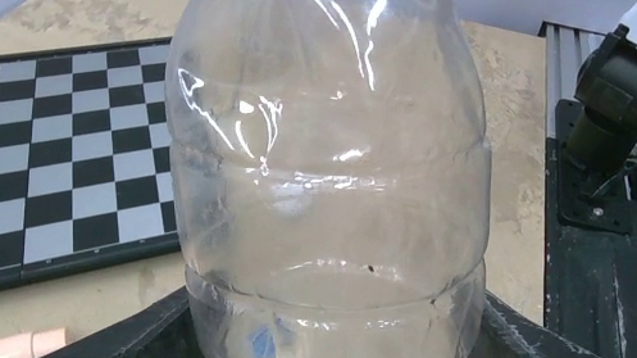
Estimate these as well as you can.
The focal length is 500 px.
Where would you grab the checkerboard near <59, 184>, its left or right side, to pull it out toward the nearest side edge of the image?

left

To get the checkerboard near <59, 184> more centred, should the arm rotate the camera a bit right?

no

